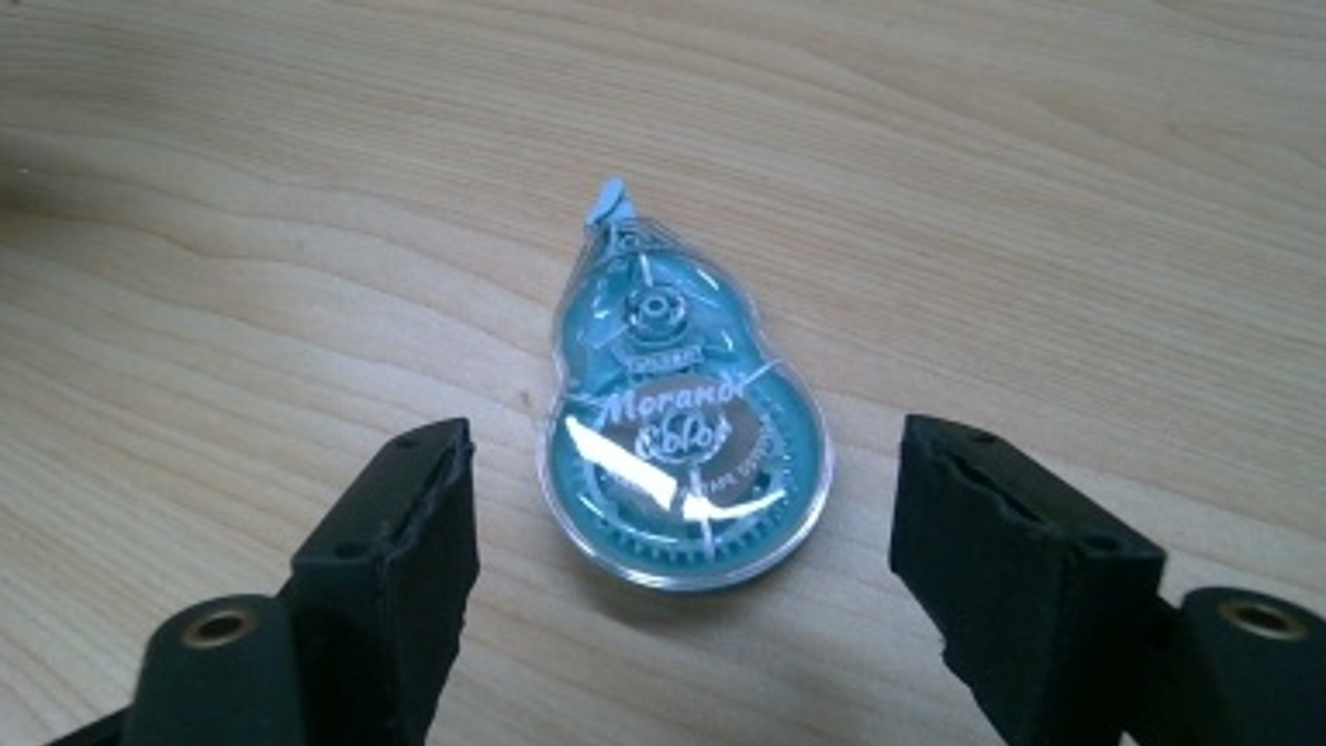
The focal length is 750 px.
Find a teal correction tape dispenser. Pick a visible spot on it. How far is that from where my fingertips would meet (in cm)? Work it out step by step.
Where the fingertips would meet: at (679, 457), depth ~ 11.2 cm
Teal correction tape dispenser: at (685, 450), depth ~ 12.9 cm
Forward = object depth - fingertip depth = 12.9 - 11.2 = 1.7 cm
Right of the fingertips ~ 0.2 cm
Down from the fingertips ~ 0.0 cm
Distance = sqrt(forward**2 + right**2 + down**2) = sqrt(1.7**2 + 0.2**2 + 0.0**2) = 1.7 cm
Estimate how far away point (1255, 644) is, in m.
0.06
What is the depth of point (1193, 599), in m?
0.07
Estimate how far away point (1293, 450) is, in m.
0.14
